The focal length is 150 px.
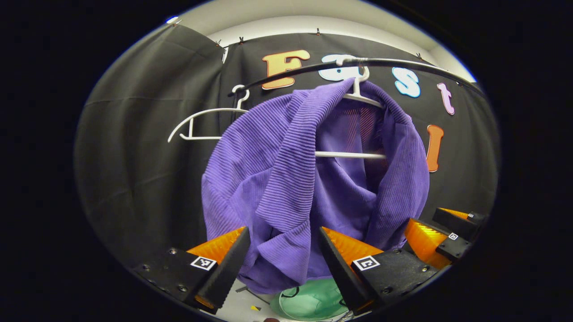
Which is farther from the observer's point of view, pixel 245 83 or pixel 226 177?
pixel 245 83

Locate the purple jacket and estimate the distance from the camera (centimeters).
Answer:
(309, 179), 14.6 centimeters

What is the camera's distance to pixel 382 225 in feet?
0.576

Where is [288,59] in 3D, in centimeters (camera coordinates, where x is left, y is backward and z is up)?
(-1.8, -62.0, 68.8)

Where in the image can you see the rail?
(403, 65)

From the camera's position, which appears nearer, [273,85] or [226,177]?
[226,177]

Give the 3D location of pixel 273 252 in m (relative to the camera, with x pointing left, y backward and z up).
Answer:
(0.015, -0.146, -0.127)

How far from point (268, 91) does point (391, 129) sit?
2.249 ft

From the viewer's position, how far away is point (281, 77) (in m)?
0.260

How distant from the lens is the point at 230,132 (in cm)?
16.4

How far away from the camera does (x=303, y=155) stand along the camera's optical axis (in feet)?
0.467

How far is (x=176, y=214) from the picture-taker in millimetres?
493

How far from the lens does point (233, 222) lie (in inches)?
5.40

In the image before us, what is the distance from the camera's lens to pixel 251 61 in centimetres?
68.7

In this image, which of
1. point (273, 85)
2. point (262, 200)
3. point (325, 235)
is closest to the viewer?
point (325, 235)

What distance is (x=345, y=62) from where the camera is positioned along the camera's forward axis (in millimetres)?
159

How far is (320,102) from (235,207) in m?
0.162

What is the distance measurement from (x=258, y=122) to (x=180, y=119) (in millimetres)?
609

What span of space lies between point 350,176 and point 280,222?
132 millimetres
